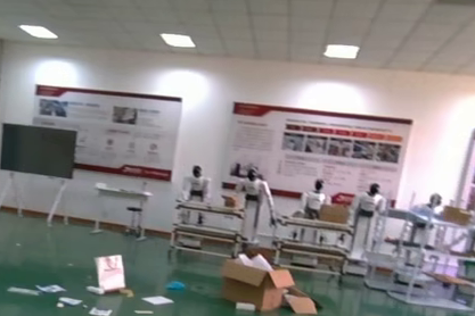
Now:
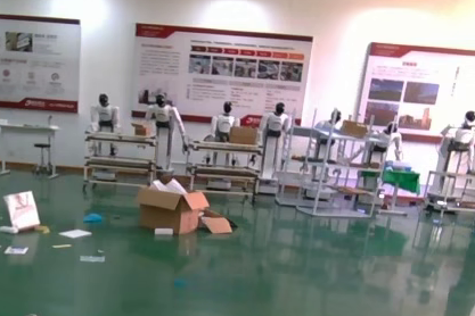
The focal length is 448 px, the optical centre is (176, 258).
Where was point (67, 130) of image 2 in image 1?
[159, 196]
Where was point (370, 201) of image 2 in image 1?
[473, 292]
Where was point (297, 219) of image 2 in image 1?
[388, 305]
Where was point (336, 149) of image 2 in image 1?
[434, 234]
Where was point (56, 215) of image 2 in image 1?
[139, 277]
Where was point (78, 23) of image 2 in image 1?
[180, 100]
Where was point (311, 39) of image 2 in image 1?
[411, 122]
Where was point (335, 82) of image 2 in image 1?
[435, 165]
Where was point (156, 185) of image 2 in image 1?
[242, 260]
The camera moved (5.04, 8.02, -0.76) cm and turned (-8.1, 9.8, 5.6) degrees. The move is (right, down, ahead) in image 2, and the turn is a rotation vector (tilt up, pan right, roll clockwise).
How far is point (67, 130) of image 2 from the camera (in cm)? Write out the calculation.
Same point in image 1: (159, 196)
Lens distortion: small
With the camera's turn undone = (159, 196) rotated by (8.1, -9.8, -5.6) degrees = (70, 133)
Parallax in x = 70 − 67 = 3 px, too small to triangulate
Depth ≈ 766.9 cm
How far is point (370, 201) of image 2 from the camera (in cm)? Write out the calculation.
Same point in image 1: (473, 292)
Lens distortion: small
With the camera's turn undone = (473, 292) rotated by (8.1, -9.8, -5.6) degrees = (373, 205)
Parallax in y = 205 − 201 = 4 px, too small to triangulate
Depth ≈ 688.6 cm
